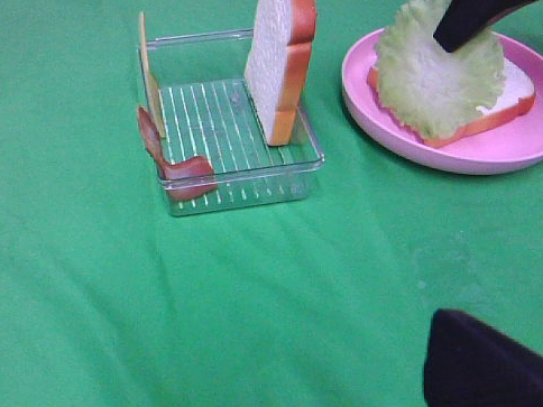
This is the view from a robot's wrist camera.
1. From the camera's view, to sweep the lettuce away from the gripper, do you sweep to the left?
no
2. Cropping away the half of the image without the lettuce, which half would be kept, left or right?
right
